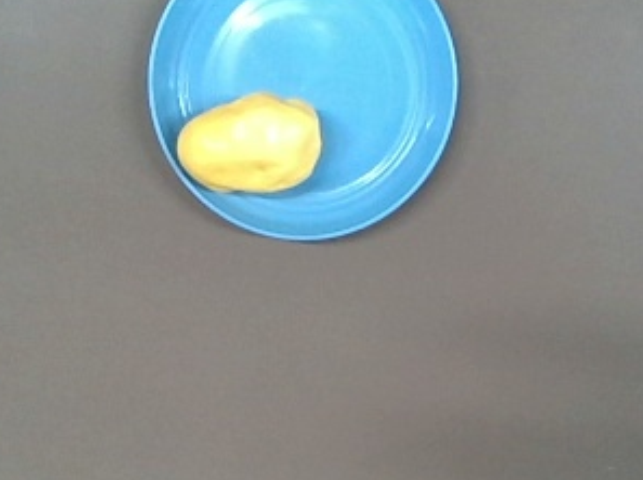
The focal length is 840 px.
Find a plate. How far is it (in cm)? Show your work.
Pixel: (306, 11)
Edge pixels: (150, 82), (457, 82)
Span in pixels = 457 - 150 = 307 px
Actual span ~ 20.0 cm
Distance from the camera = focal length * actual span / span in pixels = 840 * 20.0 / 307 = 54.7 cm
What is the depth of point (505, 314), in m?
0.598
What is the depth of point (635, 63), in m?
0.557
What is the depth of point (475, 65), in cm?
55.9
